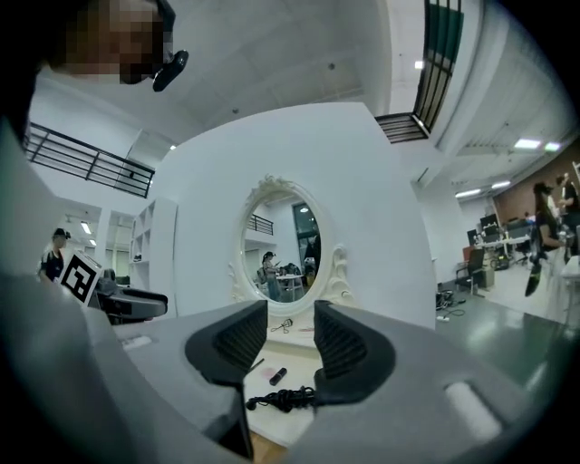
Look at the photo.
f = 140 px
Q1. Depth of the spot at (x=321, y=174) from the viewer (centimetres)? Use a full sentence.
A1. The spot at (x=321, y=174) appears at a camera distance of 64.4 centimetres.

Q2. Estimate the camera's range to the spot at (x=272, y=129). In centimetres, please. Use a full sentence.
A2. The spot at (x=272, y=129) appears at a camera distance of 84.8 centimetres.

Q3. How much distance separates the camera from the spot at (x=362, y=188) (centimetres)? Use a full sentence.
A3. Along the camera's viewing axis, the spot at (x=362, y=188) is 56.2 centimetres out.

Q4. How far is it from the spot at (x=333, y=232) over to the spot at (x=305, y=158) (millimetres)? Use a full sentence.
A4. The actual distance between the spot at (x=333, y=232) and the spot at (x=305, y=158) is close to 440 millimetres.

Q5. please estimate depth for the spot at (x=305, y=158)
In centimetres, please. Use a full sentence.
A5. The distance between the lens and the spot at (x=305, y=158) is 69.4 centimetres.

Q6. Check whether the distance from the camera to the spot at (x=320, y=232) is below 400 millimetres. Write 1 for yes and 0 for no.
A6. 0

